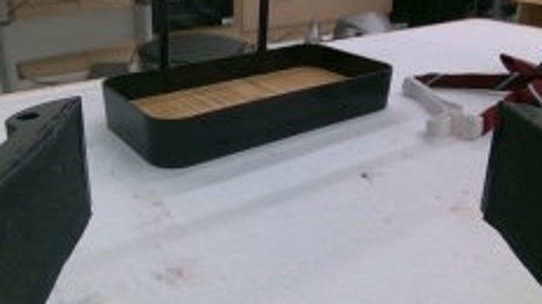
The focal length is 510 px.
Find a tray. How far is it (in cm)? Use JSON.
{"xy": [255, 115], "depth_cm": 30.7}
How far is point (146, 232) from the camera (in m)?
0.232
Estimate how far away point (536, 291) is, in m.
0.195
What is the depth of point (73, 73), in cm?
251.0
